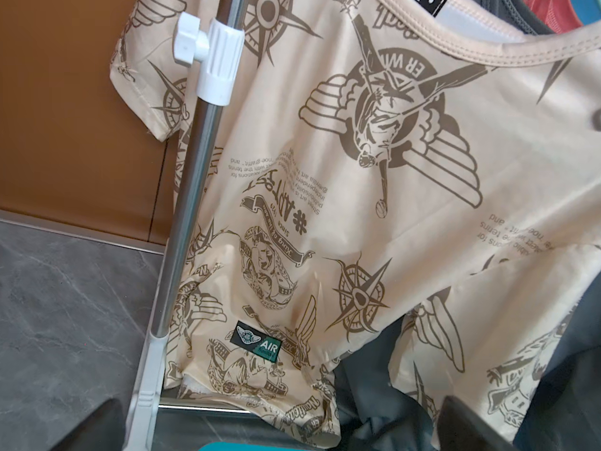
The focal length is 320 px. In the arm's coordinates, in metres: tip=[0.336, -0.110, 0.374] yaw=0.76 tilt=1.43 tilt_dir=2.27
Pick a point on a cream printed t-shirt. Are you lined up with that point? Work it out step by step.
Cream printed t-shirt: at (382, 208)
Spot straight below the gripper: below the image
Error right in the image ≈ 0.103 m
Error up in the image ≈ 0.195 m
Image right, in the arm's axes = (cos(yaw), sin(yaw)) = (cos(0.76), sin(0.76)) = (0.725, 0.689)
Image up, in the arm's axes = (-sin(yaw), cos(yaw)) = (-0.689, 0.725)
Move = error right · image right + error up · image up = 0.103 · (0.725, 0.689) + 0.195 · (-0.689, 0.725) = (-0.060, 0.212) m
New position = tip + move = (0.336, -0.110) + (-0.060, 0.212) = (0.276, 0.102) m
Length of the move = √((-0.060)² + 0.212²) = 0.220 m
Lined up (within 0.02 m)? 0.220 ≥ 0.02, so no
